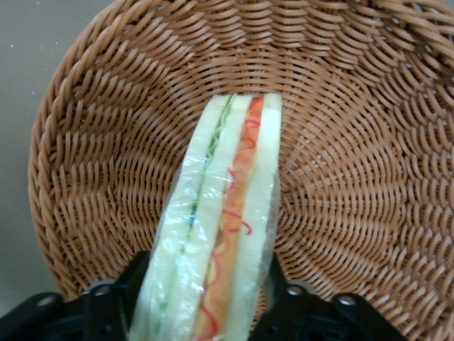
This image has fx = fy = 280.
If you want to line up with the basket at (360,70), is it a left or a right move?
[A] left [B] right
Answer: B
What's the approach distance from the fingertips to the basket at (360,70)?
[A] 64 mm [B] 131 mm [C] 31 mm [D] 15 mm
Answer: C
